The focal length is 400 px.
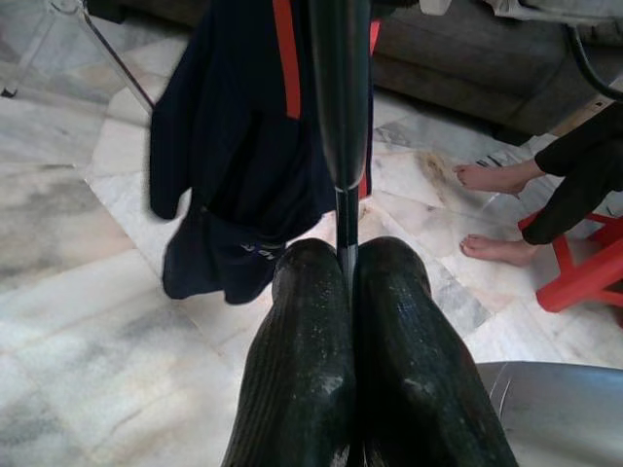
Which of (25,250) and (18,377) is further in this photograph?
(25,250)

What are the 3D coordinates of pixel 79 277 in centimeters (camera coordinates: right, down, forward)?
(-50.0, 9.5, 82.7)

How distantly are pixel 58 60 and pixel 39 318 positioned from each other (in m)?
0.803

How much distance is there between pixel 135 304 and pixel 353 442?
2.844 feet

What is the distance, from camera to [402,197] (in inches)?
50.28

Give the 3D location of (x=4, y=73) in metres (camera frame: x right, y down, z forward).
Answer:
(-0.849, -0.437, 1.067)

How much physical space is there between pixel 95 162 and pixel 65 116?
0.599ft

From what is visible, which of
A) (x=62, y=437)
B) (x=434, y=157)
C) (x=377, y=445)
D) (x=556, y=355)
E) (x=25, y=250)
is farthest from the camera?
(x=434, y=157)

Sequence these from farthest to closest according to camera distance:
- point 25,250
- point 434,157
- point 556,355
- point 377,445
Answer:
point 434,157, point 556,355, point 25,250, point 377,445

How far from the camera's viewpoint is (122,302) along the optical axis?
823 mm

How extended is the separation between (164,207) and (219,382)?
42.9 cm

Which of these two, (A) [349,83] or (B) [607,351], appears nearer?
(A) [349,83]

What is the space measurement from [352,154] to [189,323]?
0.831 metres

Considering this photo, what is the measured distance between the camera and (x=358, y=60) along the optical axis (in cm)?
7.6

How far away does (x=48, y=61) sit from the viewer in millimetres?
1131

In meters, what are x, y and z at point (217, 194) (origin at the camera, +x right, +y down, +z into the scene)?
(-0.118, -0.047, 0.474)

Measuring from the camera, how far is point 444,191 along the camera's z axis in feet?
4.436

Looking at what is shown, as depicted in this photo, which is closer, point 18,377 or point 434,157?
point 18,377

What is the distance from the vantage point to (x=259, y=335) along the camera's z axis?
0.070m

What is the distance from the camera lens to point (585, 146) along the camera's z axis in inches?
40.67

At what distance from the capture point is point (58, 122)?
3.362ft

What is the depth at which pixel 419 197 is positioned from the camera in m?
1.297

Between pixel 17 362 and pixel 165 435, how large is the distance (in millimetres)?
305
